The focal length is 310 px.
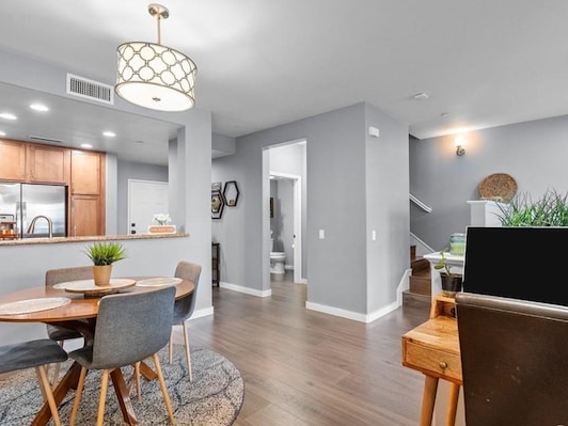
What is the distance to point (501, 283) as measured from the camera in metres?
1.34

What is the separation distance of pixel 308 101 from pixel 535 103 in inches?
114

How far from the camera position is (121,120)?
3.81m

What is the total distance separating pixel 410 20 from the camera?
2177mm

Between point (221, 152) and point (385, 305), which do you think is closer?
point (385, 305)

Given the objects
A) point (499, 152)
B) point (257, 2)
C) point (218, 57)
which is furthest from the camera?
point (499, 152)

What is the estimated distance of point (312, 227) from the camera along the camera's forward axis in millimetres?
4303

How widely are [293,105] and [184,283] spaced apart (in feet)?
8.22

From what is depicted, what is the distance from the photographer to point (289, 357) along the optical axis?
279cm

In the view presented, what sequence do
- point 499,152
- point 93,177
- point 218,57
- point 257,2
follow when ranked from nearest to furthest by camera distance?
1. point 257,2
2. point 218,57
3. point 499,152
4. point 93,177

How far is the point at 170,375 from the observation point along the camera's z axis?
2.50 metres

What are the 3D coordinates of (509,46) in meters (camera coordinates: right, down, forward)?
(1.87, -1.37, 2.46)

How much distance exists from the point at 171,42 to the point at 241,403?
8.89 feet

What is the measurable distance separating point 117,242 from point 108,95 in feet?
4.90

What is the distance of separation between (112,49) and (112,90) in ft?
2.36

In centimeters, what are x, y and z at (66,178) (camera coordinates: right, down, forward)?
(-349, -55, 534)

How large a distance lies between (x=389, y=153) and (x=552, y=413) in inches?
146

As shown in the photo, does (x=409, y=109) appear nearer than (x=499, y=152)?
Yes

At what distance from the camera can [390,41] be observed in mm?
2442

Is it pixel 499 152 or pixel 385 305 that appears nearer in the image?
pixel 385 305

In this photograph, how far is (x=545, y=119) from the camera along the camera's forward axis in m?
4.39

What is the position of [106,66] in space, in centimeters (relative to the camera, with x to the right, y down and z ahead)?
(-160, -133, 297)

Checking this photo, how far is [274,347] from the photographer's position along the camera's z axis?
3005mm
